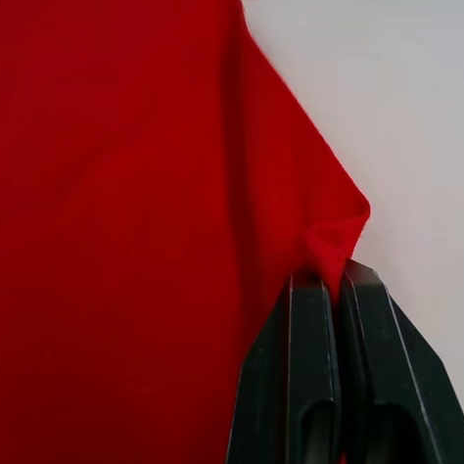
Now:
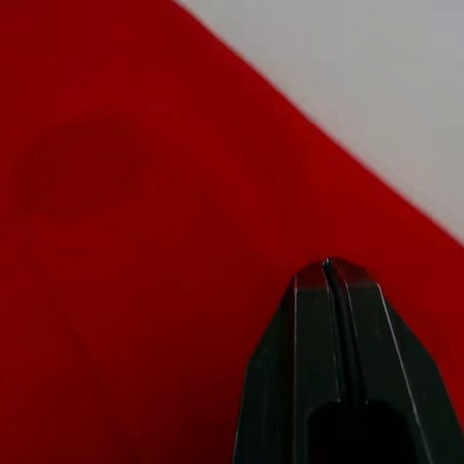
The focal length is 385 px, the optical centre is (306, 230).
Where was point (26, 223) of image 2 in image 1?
out of view
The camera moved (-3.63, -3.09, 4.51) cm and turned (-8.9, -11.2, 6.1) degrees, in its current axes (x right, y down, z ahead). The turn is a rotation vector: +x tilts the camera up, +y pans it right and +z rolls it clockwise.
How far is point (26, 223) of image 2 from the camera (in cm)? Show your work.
Match in image 1: out of view, so can't triangulate
Depth by eye ≈ 10.1 cm
